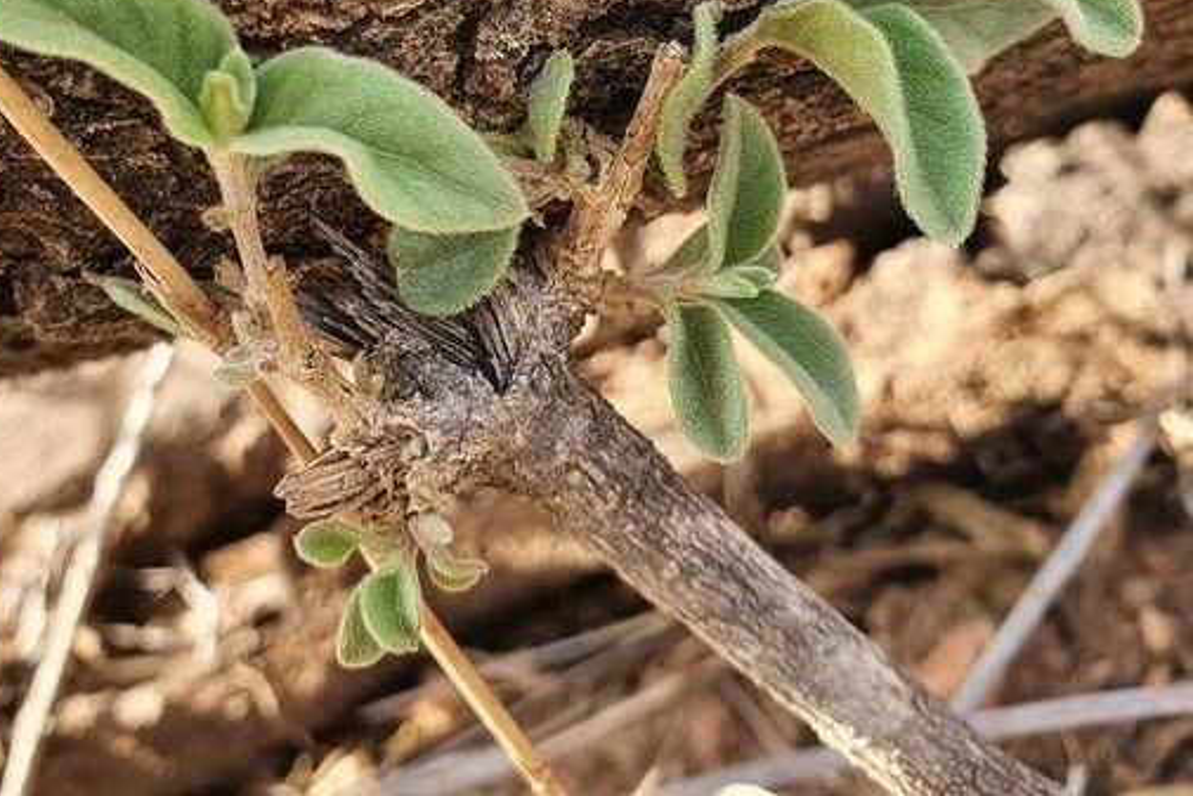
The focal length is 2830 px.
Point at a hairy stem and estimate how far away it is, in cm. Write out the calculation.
Location: (282, 305)
Edge pixels: (213, 159), (348, 431)
Apparent size = sqrt((348 - 213)**2 + (431 - 159)**2) = 304 px
Real size ~ 2.8 cm
Depth = focal length * real size / apparent size = 2830 * 2.8 / 304 = 26.1 cm
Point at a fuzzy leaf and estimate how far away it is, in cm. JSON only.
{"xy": [90, 15], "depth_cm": 24.0}
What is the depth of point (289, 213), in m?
0.28
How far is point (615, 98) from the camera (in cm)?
28.5
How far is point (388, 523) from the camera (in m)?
0.28
